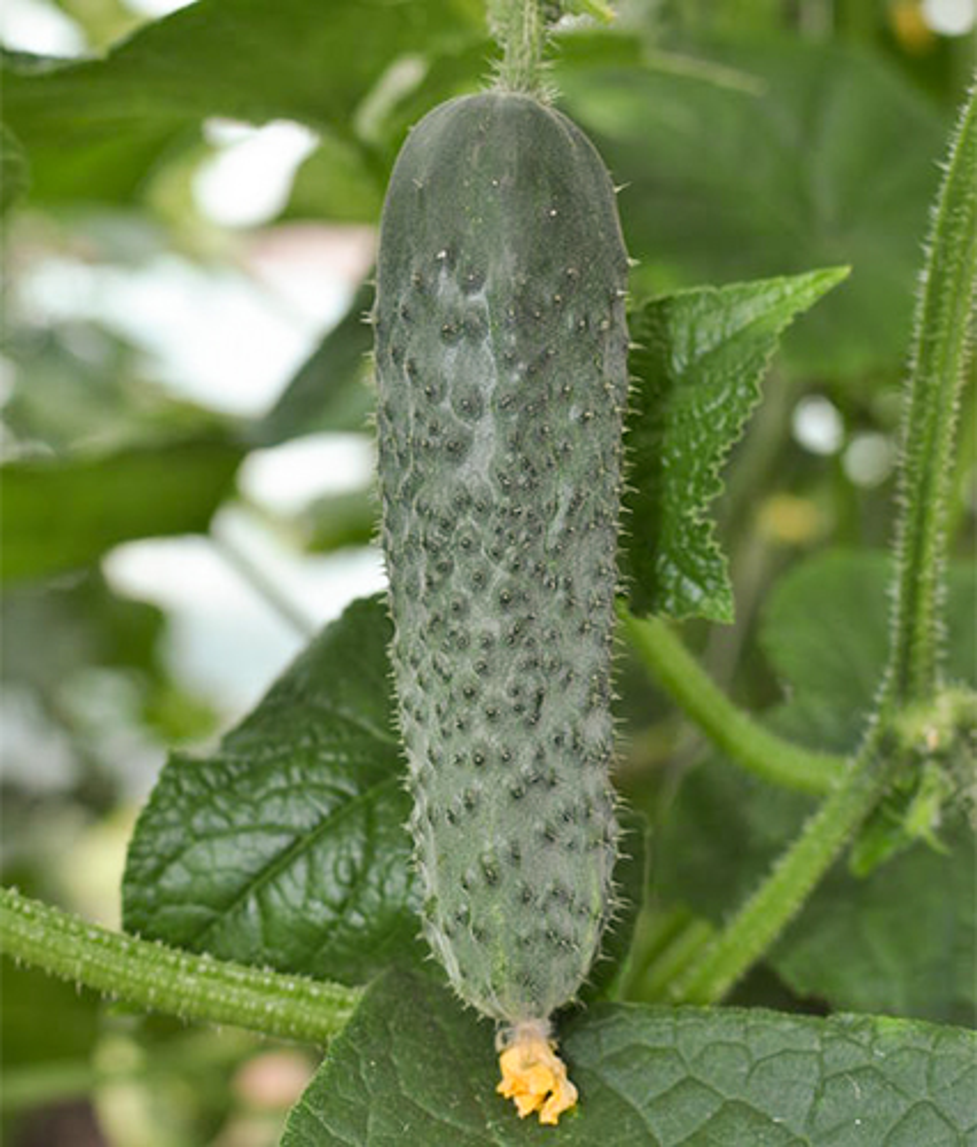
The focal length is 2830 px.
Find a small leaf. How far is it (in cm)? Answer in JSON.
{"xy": [290, 824], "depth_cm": 44.1}
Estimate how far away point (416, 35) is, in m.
0.523
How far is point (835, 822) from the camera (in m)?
0.439
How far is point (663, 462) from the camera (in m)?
0.421
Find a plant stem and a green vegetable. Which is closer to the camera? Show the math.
Plant stem: pixel (785, 884), depth: about 43.9 cm
Green vegetable: pixel (507, 533), depth: about 36.5 cm
Comparison: 36.5 < 43.9
Answer: green vegetable
